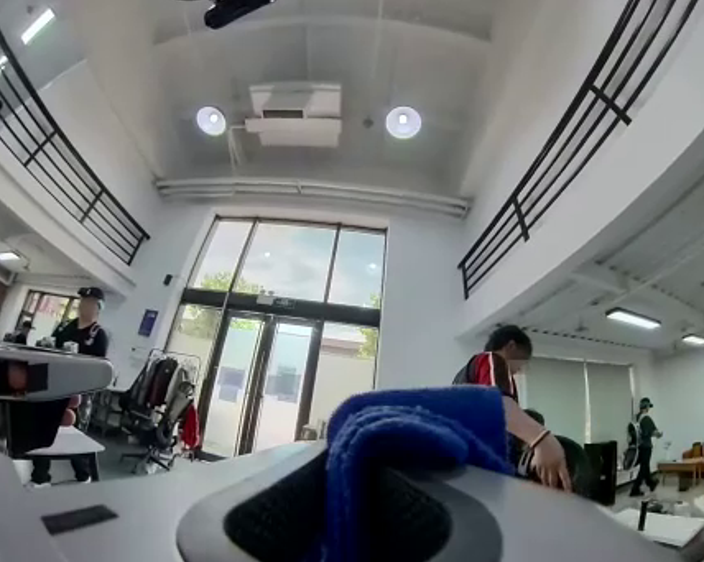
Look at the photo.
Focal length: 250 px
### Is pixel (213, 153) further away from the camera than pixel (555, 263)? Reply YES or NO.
YES.

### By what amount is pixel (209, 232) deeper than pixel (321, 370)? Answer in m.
1.12 m behind.

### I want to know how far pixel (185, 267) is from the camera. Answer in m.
Maybe 3.97 m.

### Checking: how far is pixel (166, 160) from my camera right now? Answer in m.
Around 4.34 m.

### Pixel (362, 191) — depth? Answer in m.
4.33 m, roughly.

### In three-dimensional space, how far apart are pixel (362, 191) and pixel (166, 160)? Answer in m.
Around 4.10 m.

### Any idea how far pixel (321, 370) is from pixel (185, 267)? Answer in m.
About 3.02 m apart.

